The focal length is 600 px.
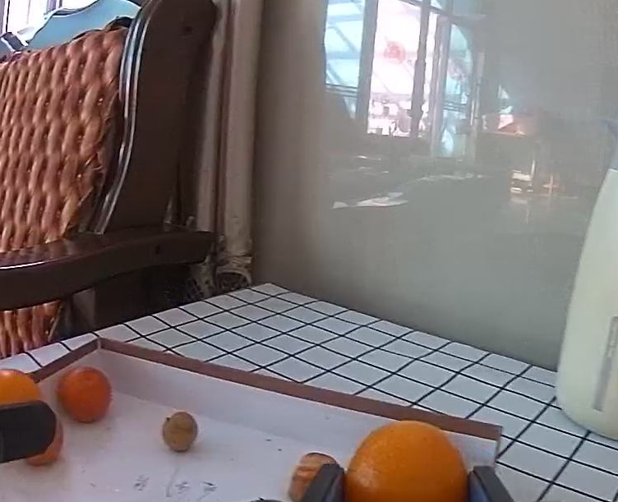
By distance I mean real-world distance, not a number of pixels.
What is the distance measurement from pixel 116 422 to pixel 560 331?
453mm

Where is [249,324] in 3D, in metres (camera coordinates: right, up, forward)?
(-0.068, -0.081, 0.687)

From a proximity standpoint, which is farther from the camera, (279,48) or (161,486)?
(279,48)

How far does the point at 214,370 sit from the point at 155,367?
0.054 m

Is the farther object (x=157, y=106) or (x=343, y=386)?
(x=157, y=106)

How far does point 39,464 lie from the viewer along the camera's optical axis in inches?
15.00

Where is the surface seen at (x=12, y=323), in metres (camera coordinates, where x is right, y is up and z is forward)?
(-0.460, -0.095, 0.863)

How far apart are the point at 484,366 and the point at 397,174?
26.3cm

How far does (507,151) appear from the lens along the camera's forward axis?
24.99 inches

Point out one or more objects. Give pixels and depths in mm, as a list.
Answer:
- small brown fruit [180, 431]: 407 mm

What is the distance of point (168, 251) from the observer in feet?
2.571

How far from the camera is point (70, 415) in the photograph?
44.0 centimetres

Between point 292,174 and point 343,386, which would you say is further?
point 292,174

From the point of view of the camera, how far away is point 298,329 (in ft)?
2.198

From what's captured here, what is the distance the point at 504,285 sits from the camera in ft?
2.137

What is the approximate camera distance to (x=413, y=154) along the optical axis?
0.714 metres

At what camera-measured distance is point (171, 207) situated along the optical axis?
2.826 feet

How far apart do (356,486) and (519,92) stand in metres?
0.575
